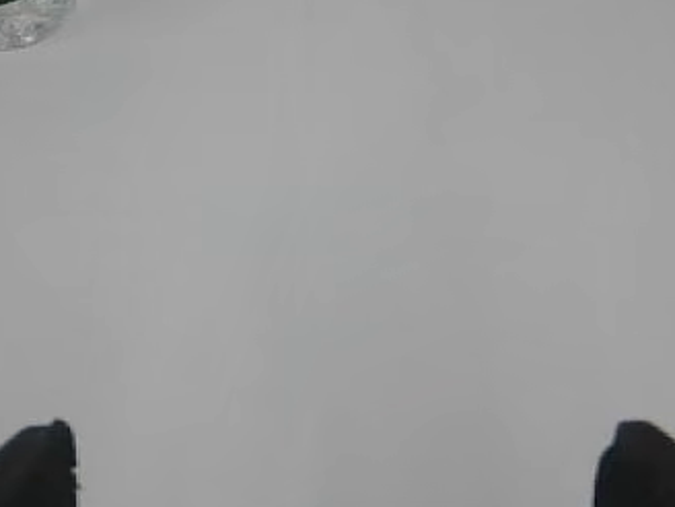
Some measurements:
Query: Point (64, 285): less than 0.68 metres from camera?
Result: Yes
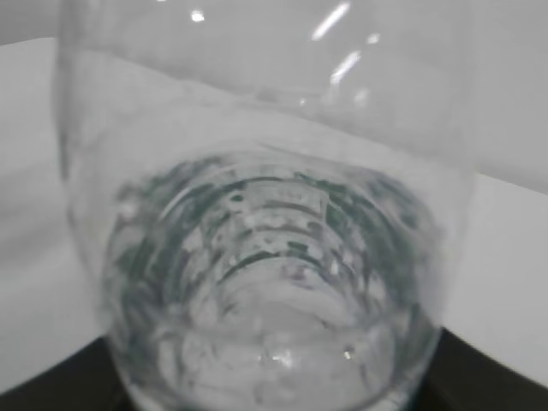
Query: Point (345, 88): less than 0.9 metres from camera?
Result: Yes
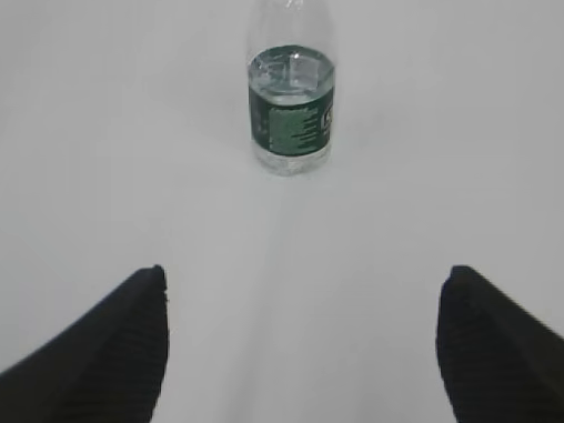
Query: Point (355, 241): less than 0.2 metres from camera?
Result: No
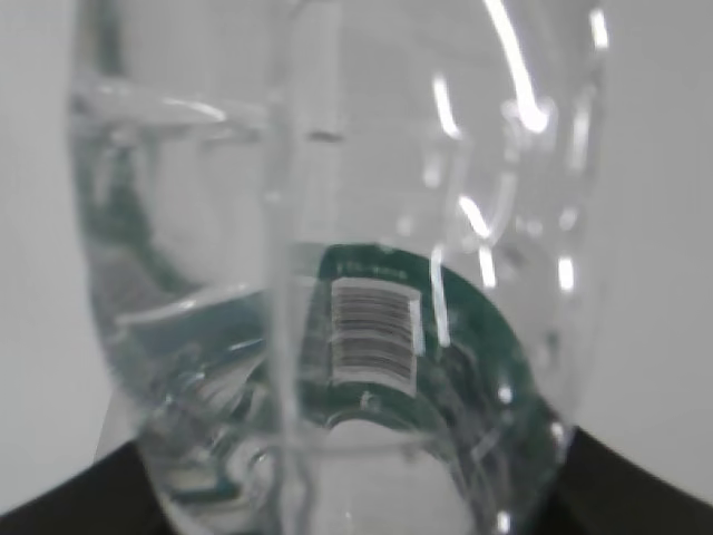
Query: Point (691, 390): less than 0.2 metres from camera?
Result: No
